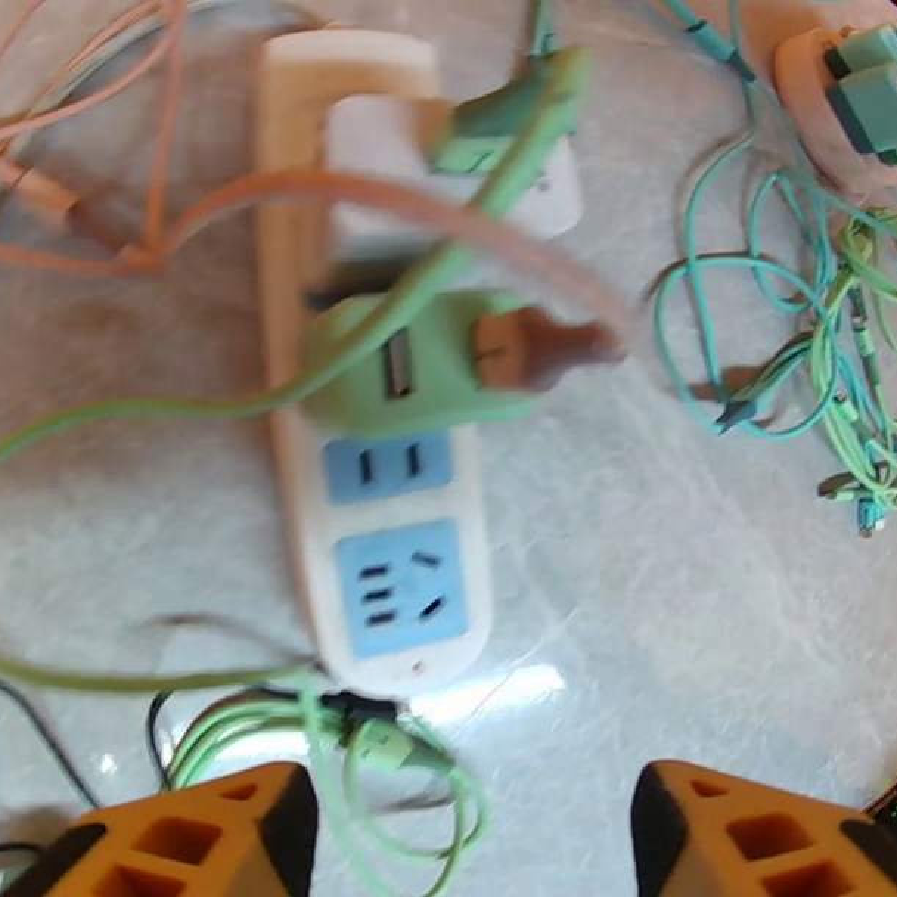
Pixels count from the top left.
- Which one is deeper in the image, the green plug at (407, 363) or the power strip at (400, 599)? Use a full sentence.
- As for the power strip at (400, 599) and the green plug at (407, 363), the farther away is the power strip.
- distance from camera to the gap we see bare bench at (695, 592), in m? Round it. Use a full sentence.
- Along the camera's viewing axis, the gap we see bare bench at (695, 592) is 0.24 meters out.
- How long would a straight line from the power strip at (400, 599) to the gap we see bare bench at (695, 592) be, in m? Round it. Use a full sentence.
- As the crow flies, the power strip at (400, 599) to the gap we see bare bench at (695, 592) is 0.14 meters.
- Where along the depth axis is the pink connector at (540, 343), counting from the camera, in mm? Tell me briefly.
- The pink connector at (540, 343) sits 99 millimeters from the camera.
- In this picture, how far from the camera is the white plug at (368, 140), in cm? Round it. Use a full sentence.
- In camera coordinates, the white plug at (368, 140) has a depth of 10 centimeters.
